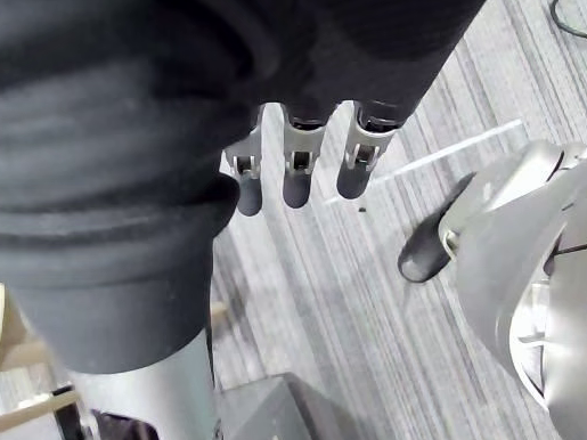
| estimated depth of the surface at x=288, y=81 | 0.08 m. |
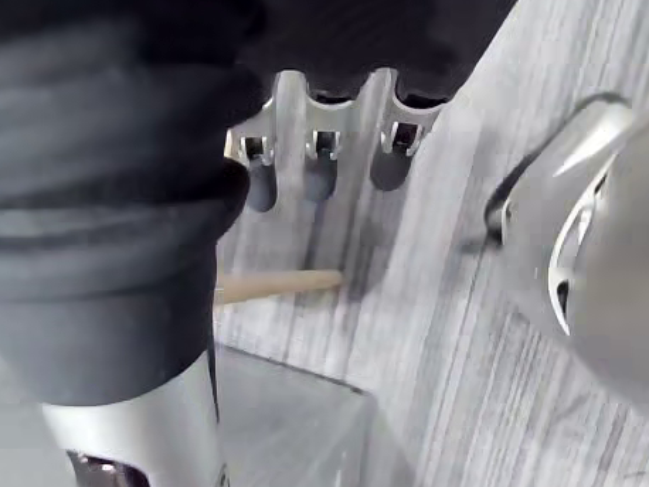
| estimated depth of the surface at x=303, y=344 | 0.68 m. |
